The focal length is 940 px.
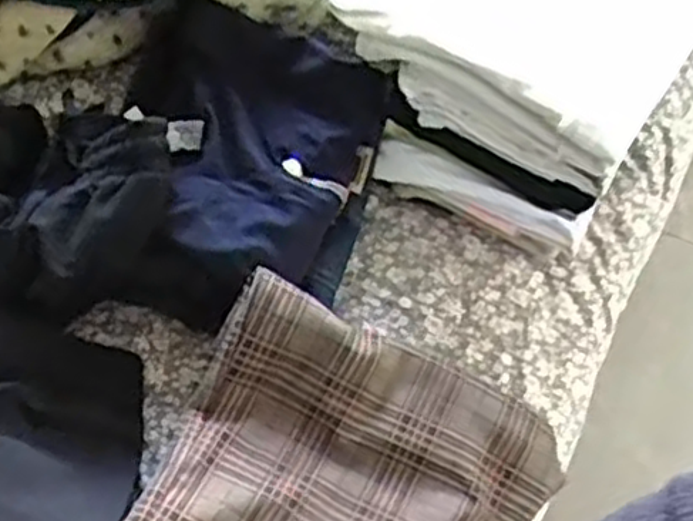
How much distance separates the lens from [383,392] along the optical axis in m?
0.797

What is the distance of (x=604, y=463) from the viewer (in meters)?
1.397

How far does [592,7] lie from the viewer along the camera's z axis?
3.355ft

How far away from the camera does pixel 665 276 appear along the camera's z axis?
146.0cm

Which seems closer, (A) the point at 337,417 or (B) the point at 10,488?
(B) the point at 10,488

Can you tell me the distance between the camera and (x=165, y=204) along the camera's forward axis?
0.824 metres

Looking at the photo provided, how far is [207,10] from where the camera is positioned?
903 mm

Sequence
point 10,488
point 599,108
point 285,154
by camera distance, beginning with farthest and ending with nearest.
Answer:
point 599,108 → point 285,154 → point 10,488

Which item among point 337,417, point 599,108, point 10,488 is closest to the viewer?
point 10,488

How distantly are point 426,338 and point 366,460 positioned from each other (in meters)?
0.138

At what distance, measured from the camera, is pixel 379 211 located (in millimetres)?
932

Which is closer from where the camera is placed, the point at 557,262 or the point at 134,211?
the point at 134,211

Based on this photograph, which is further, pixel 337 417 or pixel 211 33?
pixel 211 33

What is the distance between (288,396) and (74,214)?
0.781 feet

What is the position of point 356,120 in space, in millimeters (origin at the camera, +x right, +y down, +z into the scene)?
(8, -131, 915)

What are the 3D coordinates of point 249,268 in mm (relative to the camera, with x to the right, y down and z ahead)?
(-84, 7, 816)

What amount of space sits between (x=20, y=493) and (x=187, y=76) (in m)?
0.432

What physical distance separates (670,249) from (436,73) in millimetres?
759

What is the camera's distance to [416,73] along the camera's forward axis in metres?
0.860

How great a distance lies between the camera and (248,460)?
0.764 m

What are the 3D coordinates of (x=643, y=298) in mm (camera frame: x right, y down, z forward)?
(428, 57, 1414)

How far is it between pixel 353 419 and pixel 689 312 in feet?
2.679

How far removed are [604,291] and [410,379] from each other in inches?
10.39
